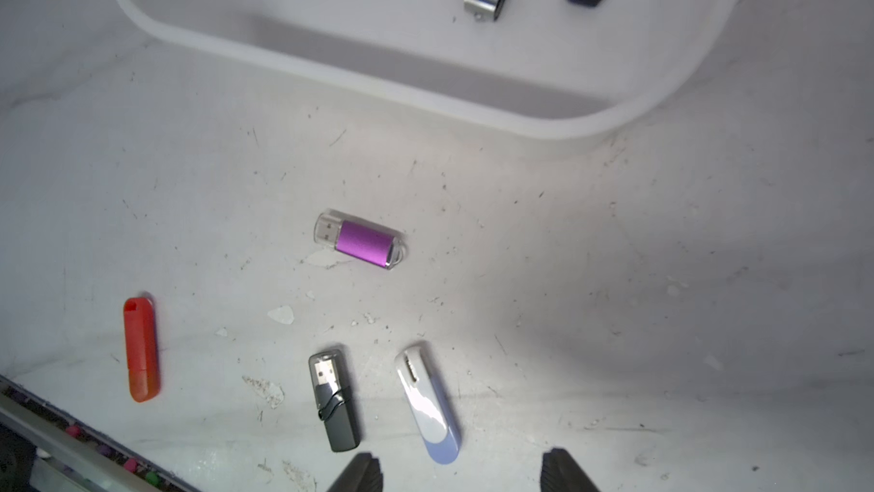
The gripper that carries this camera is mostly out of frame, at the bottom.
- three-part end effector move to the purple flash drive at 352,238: left: 6.0 cm, up: 2.8 cm and forward: 11.1 cm
